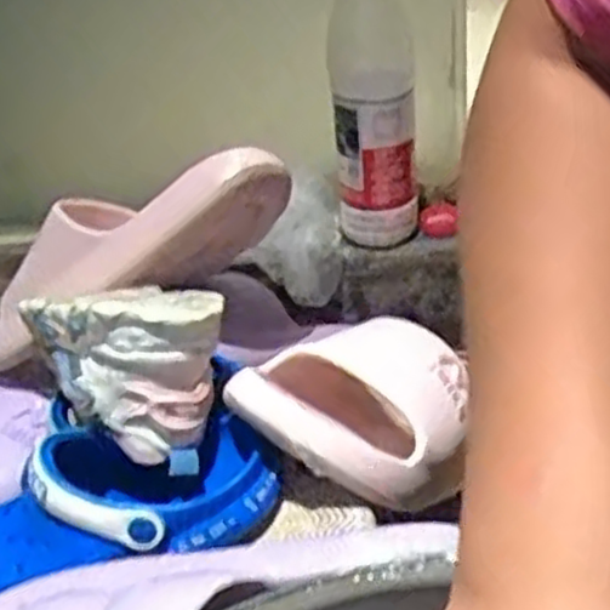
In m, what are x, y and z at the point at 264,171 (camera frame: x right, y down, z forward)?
(-0.024, -0.081, 0.552)

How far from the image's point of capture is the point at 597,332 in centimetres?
28.8

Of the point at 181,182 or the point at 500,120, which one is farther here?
the point at 181,182

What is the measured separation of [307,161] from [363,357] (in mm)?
253

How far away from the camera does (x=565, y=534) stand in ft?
0.854

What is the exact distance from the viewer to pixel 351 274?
71.8 centimetres

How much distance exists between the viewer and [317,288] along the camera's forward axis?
713 mm

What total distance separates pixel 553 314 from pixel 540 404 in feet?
0.105

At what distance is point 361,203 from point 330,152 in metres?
0.050

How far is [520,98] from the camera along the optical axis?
34.1cm

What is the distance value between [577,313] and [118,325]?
228mm

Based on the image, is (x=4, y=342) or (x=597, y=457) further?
(x=4, y=342)

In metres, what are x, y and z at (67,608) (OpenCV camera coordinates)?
(-0.103, 0.132, 0.397)

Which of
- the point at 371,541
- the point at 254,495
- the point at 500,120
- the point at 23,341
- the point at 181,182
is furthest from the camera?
the point at 23,341

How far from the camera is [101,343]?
449 mm

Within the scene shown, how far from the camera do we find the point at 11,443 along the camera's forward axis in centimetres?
61.5

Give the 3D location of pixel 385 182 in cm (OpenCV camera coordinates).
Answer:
(6.1, -9.3, 68.5)

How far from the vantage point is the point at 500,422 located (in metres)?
0.285

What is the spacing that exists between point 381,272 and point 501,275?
1.354 feet

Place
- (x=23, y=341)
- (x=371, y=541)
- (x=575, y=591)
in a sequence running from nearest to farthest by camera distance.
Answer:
(x=575, y=591)
(x=371, y=541)
(x=23, y=341)

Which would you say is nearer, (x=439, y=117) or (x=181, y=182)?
(x=181, y=182)

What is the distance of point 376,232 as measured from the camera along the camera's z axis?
2.328ft
